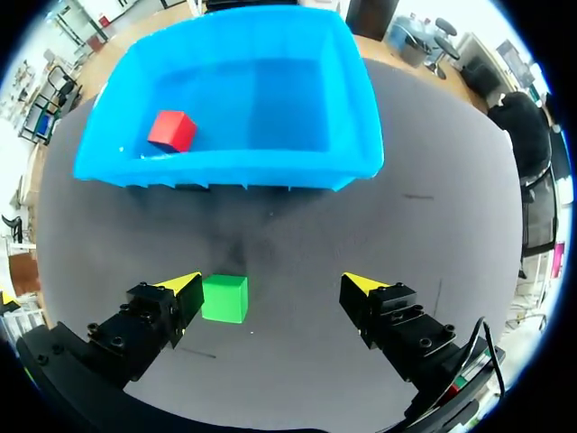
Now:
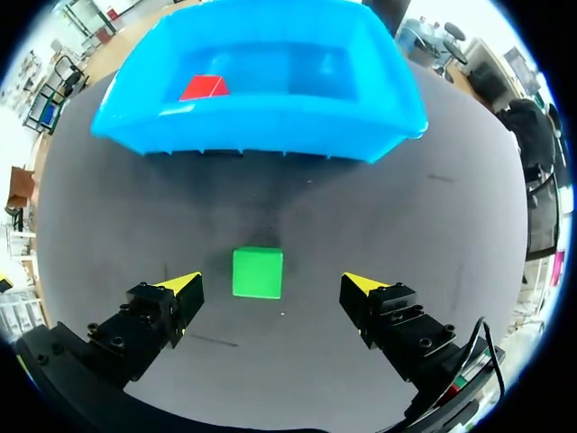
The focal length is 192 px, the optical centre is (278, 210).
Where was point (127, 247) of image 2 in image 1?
[118, 270]
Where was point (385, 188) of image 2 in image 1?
[352, 214]
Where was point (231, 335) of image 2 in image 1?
[211, 348]
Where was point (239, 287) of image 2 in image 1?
[208, 311]
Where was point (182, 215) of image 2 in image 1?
[162, 244]
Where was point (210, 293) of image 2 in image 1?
hidden
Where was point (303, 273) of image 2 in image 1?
[269, 298]
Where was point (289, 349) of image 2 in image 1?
[263, 362]
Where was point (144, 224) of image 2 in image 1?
[131, 250]
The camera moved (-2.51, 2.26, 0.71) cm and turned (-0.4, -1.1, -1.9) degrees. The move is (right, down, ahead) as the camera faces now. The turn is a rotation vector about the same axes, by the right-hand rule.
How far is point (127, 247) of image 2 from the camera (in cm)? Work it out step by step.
In image 1: (118, 270)
Lens distortion: too large to triangulate
Estimated depth ≈ 14.6 cm
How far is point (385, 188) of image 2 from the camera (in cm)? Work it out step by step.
In image 1: (352, 214)
Lens distortion: too large to triangulate
Estimated depth ≈ 14.1 cm
